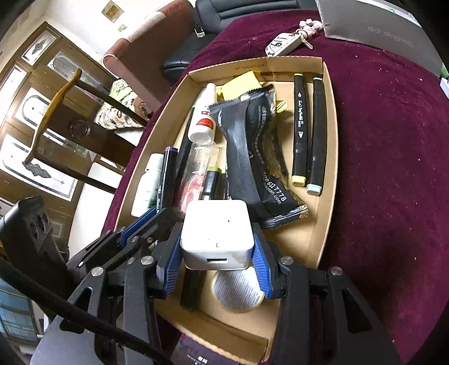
(1) In this image, which is closer: the white charger or the white bottle at pixel [201, 131]? Tell me briefly.
Solution: Closer: the white charger
(2) Do you know how wide the white charger is (m)? Tell me briefly.
Solution: Close to 0.043 meters.
(3) Please determine how far apart the white bottle at pixel [201, 131] and the white charger at pixel [217, 240] are. I need it in m. Tell me briefly.
Solution: 0.120 meters
